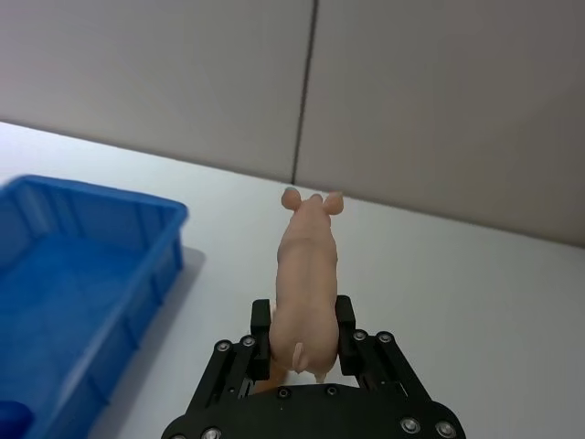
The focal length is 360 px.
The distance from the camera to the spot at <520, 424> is 29 centimetres.
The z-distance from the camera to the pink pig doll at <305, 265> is 16 centimetres.
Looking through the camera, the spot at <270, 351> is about 15 centimetres away.
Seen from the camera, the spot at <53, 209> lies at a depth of 37 centimetres.
